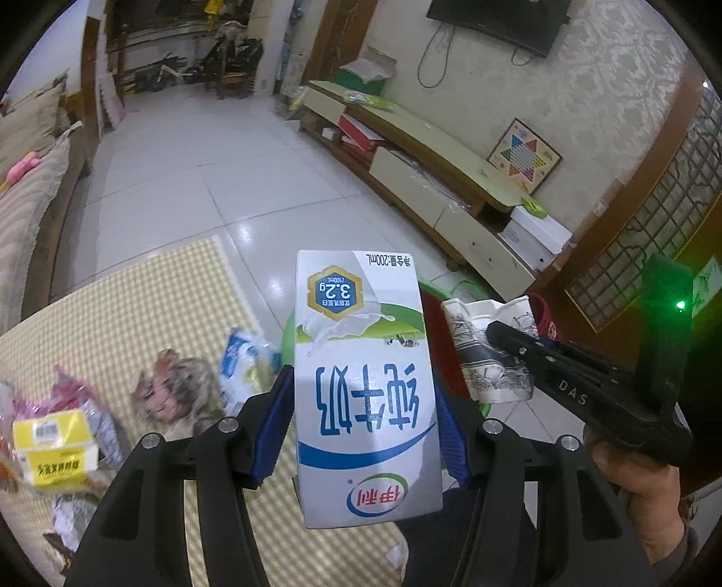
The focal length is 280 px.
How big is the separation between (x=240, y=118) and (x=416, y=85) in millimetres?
1372

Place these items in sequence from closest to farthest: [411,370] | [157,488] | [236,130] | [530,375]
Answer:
[157,488]
[411,370]
[530,375]
[236,130]

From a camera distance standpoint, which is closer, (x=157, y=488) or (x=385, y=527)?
(x=157, y=488)

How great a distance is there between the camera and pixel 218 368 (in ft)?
0.810

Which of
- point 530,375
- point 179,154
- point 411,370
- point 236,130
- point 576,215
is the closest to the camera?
point 411,370

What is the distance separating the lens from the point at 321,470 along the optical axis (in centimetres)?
7.9

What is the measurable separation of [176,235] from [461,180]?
1.132 meters

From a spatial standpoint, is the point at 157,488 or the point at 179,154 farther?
the point at 179,154

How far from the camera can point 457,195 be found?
1.040m

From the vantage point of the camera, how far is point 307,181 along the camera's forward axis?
1296 millimetres

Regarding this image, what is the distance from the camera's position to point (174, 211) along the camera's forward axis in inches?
37.12

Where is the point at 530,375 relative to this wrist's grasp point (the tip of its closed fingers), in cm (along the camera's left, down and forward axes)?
(-13.1, 2.1, 5.0)

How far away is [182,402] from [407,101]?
1821mm

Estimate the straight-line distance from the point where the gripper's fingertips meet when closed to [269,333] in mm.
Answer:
695

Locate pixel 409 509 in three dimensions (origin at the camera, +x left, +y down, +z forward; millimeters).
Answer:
(-17, 71, 75)

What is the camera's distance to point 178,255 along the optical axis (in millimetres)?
305

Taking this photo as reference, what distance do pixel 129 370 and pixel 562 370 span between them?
14.33 inches

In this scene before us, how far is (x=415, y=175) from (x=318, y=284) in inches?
46.57

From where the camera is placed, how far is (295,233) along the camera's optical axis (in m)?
1.046

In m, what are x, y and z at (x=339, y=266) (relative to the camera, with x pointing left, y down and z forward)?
(0.009, -0.015, 0.109)

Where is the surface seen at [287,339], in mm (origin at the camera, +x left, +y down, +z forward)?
(70, 34, 254)

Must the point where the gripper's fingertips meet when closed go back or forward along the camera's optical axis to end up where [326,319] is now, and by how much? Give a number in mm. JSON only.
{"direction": "back", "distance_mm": 31}

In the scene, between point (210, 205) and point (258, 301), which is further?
point (210, 205)

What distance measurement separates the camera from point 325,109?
54.35 inches

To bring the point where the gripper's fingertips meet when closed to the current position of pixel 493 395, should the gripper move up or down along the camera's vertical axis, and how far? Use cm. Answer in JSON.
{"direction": "down", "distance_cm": 3.1}

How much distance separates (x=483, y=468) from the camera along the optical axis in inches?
2.41
